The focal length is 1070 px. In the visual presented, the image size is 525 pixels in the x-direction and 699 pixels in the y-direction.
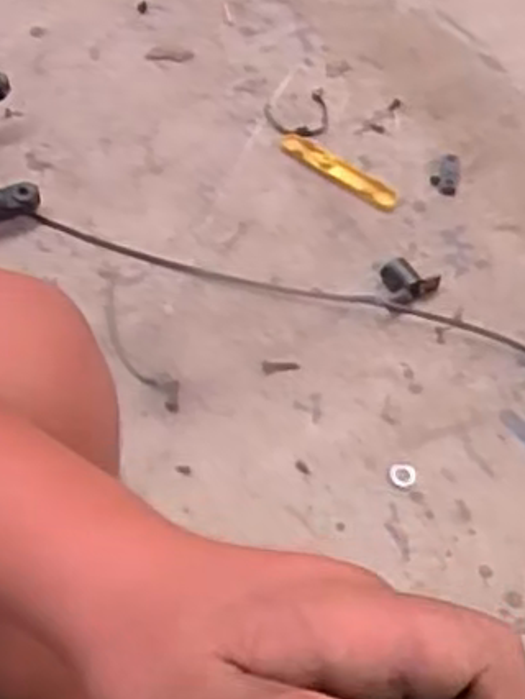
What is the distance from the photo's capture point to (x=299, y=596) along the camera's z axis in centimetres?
28.8

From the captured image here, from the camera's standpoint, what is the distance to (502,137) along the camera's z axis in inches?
49.58

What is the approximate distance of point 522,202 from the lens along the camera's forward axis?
1205 millimetres

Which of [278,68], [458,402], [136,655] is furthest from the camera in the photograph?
[278,68]

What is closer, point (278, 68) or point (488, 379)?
point (488, 379)

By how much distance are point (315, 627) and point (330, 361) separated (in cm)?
80.7

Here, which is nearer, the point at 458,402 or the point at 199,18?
the point at 458,402

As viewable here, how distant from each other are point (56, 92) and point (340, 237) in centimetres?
40.2

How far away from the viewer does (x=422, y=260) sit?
1150mm

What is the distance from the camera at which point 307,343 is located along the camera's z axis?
1.088 metres

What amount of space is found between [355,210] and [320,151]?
8.9cm

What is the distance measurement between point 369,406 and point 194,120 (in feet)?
1.395

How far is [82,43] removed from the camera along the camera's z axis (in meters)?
1.300

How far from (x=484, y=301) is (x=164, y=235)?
34.3cm

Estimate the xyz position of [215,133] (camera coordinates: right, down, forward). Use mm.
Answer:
(-56, -255, 1253)

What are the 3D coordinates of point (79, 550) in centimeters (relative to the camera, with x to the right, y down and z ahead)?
(-5.4, 5.8, 31.2)

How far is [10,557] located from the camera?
31.4 centimetres

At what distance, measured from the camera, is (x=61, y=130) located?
1231 millimetres

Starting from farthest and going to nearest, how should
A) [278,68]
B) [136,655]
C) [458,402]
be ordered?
[278,68]
[458,402]
[136,655]

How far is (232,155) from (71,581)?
38.03 inches

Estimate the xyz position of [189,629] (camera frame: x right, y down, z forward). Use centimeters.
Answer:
(-1.9, 7.3, 28.3)

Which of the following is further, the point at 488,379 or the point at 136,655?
the point at 488,379

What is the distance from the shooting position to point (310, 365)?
3.532 feet
